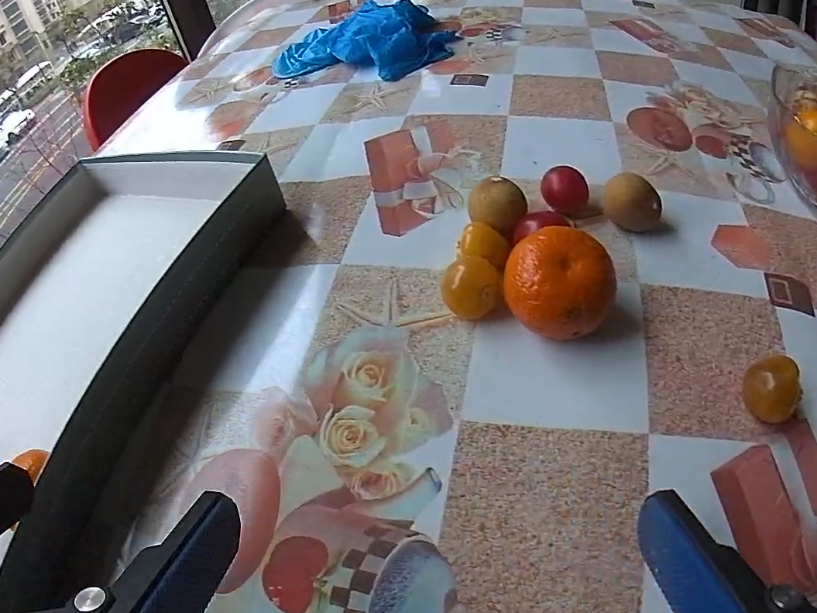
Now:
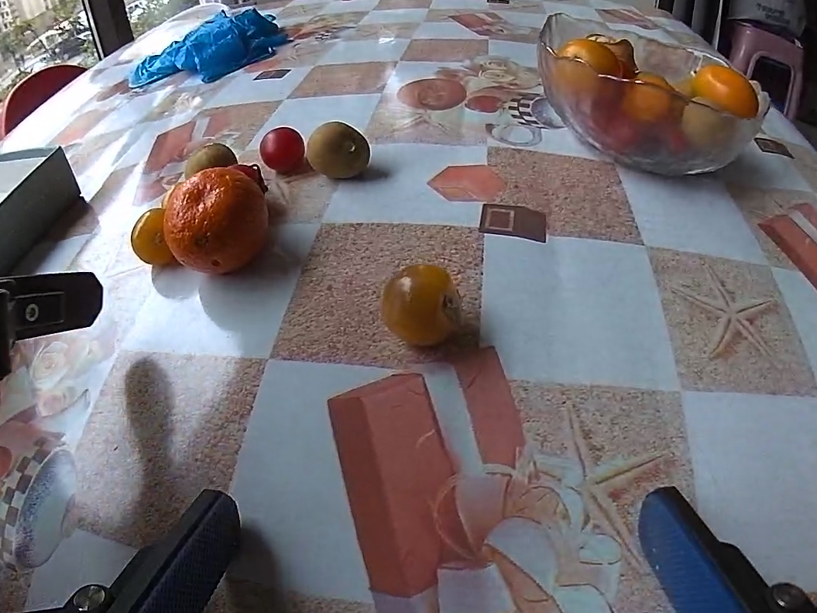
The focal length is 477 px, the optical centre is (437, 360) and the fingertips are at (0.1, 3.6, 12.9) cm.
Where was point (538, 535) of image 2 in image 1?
out of view
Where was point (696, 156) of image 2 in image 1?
out of view
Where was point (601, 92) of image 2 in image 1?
out of view
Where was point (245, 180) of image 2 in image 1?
[600, 245]
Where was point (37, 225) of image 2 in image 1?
[241, 245]
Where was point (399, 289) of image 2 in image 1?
[762, 378]
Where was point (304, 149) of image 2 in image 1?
[591, 194]
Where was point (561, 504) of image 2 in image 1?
out of view
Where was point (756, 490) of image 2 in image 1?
out of view
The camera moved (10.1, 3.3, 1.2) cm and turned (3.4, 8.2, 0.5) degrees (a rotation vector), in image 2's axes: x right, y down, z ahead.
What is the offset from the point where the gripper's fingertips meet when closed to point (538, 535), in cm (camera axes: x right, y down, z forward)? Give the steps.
Match in image 1: out of view, so can't triangulate
Depth by eye ≈ 11.0 cm
Right of the camera ≈ 2.5 cm
Down from the camera ≈ 4.3 cm
Offset = (right, down, depth) - fingertips = (2.5, 4.3, 11.0) - (0.1, 3.6, 12.9) = (2.4, 0.7, -1.9) cm
Between the fingers? maybe
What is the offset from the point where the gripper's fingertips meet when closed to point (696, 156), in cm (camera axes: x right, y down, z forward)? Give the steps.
Match in image 1: out of view, so can't triangulate
Depth by eye ≈ 18.0 cm
Right of the camera ≈ 11.8 cm
Down from the camera ≈ -9.3 cm
Offset = (right, down, depth) - fingertips = (11.8, -9.3, 18.0) - (0.1, 3.6, 12.9) = (11.7, -12.9, 5.1) cm
Between the fingers? no
